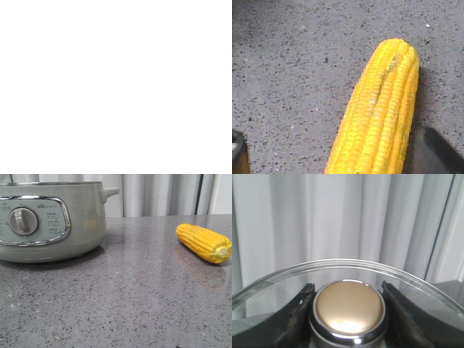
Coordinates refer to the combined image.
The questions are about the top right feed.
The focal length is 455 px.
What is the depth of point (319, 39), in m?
0.430
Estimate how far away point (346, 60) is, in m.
0.410
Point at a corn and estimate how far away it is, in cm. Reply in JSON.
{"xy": [374, 129], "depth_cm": 29.8}
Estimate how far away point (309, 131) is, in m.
0.357
